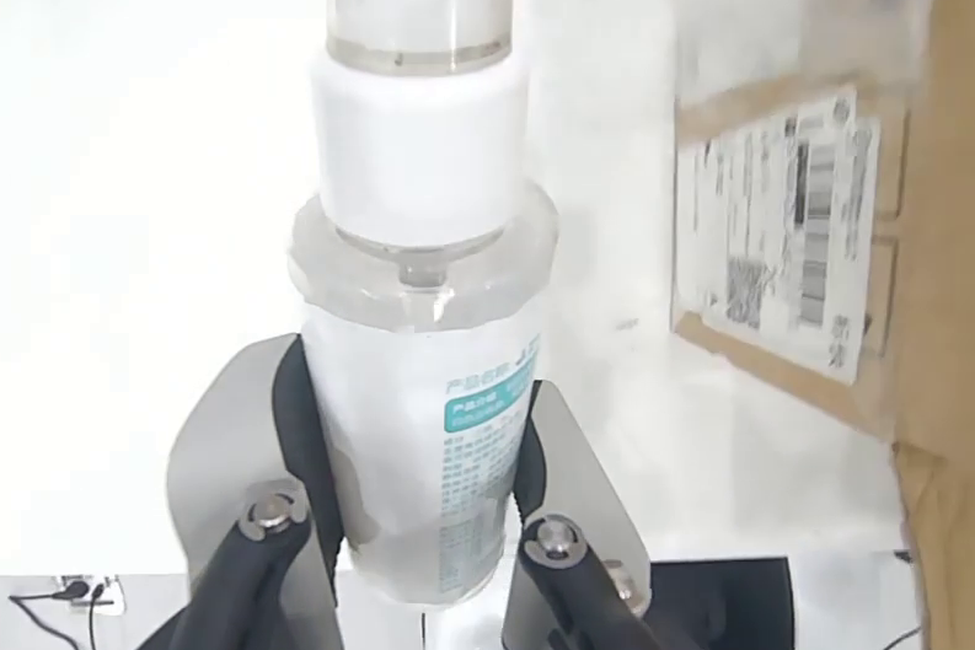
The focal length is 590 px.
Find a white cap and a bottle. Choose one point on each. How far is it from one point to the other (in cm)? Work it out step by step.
White cap: at (419, 160), depth: about 6.8 cm
Bottle: at (424, 241), depth: about 7.4 cm
Gap in the image plane: about 0.8 cm
Depth gap = 7.4 - 6.8 = 0.6 cm
Straight-line distance = sqrt(gap in the image plane^2 + depth gap^2) = sqrt(0.8^2 + 0.6^2) = 1.0 cm
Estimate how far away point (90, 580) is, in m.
1.070
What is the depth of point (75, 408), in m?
0.327
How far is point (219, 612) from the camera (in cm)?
7.7
